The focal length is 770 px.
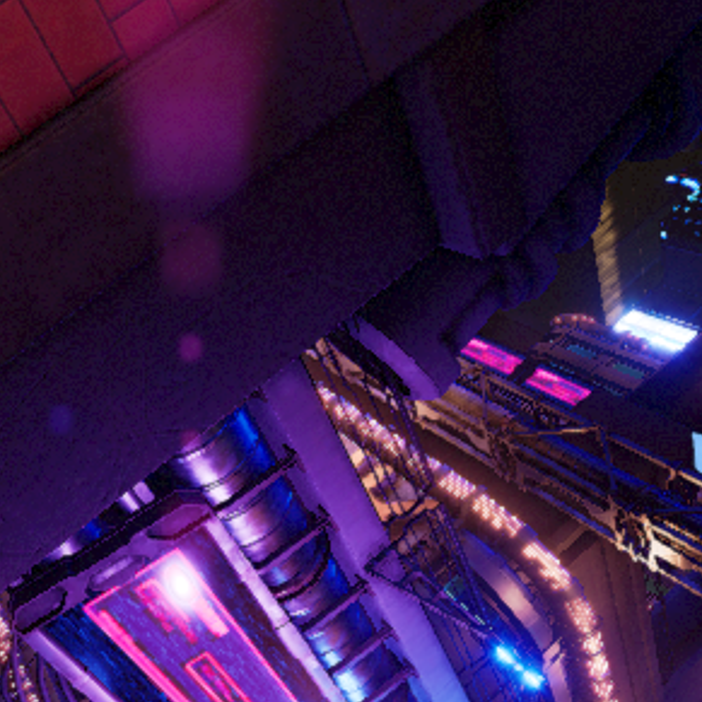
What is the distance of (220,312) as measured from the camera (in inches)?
322

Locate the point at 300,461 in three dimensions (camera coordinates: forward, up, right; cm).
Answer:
(1133, -165, -79)

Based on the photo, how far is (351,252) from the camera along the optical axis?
29.5 ft

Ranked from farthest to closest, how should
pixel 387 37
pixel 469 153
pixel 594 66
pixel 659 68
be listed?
1. pixel 659 68
2. pixel 594 66
3. pixel 469 153
4. pixel 387 37

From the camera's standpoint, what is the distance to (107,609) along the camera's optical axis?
10.1 m

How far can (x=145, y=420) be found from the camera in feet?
26.5

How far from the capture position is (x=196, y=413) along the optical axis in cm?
845

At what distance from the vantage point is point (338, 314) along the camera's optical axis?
9224 mm

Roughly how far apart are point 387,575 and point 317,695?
95.3 inches

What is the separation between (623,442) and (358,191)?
19.5 meters

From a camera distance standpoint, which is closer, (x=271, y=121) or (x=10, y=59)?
(x=10, y=59)

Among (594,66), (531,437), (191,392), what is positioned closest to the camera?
(191,392)

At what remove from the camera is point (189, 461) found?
1057 centimetres

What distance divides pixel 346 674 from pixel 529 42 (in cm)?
1099

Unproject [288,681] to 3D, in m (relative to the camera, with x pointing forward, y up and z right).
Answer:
(12.64, -5.55, -1.07)

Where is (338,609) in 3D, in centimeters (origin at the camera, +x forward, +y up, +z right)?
(1336, -450, -26)

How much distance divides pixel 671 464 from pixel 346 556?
14.3 meters

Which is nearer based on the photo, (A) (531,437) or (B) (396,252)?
(B) (396,252)

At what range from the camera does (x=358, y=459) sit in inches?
1251

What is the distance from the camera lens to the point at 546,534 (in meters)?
32.8

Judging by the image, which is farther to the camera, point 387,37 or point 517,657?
point 517,657

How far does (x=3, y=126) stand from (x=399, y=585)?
9.64 metres

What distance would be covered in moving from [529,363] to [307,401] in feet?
206
